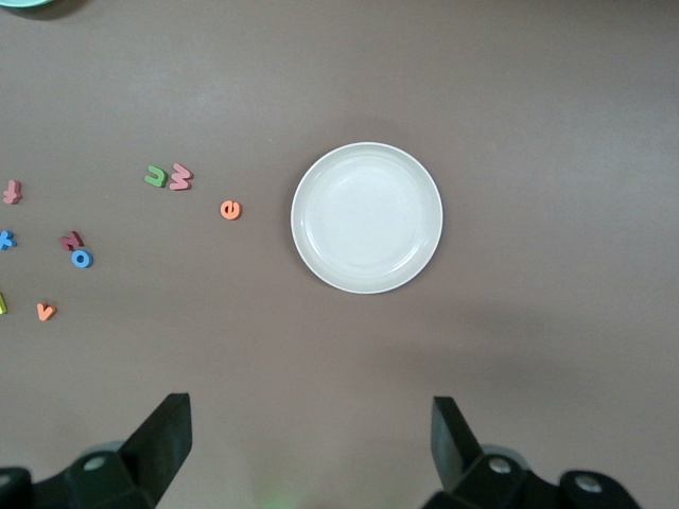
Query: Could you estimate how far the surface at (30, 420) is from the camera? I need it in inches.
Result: 24.9 inches
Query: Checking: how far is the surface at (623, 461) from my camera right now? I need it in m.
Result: 0.611 metres
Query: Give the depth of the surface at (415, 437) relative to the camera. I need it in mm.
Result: 616 millimetres
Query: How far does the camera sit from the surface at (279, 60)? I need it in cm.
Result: 52.6 centimetres
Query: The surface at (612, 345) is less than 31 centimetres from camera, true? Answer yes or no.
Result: no
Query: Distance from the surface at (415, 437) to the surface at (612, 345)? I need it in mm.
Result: 315 millimetres
